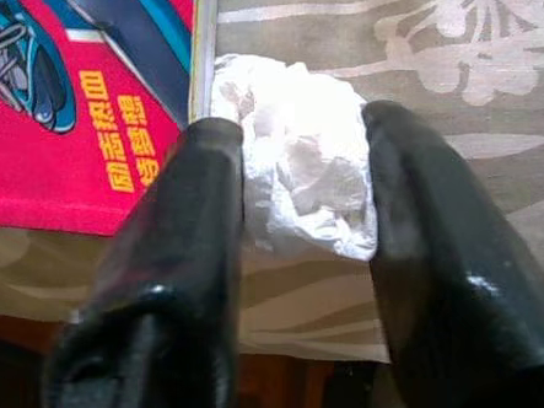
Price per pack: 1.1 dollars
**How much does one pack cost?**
One pack costs 1.1 dollars.

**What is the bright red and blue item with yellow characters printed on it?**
A book or magazine

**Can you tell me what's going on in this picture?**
Two black gripper fingers are on either side of a crumpled white tissue, next to a red and blue book or magazine on a patterned cloth.

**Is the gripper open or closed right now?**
The gripper is partly open, with its fingers on either side of something.

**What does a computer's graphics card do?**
It processes and produces the images shown on the screen.

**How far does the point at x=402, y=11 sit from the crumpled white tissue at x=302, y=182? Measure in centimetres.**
Roughly 4.6 centimeters.

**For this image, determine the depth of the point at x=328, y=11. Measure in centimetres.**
Depth: 10.8 centimeters.

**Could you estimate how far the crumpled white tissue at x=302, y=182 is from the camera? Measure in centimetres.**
9.1 centimeters, roughly.

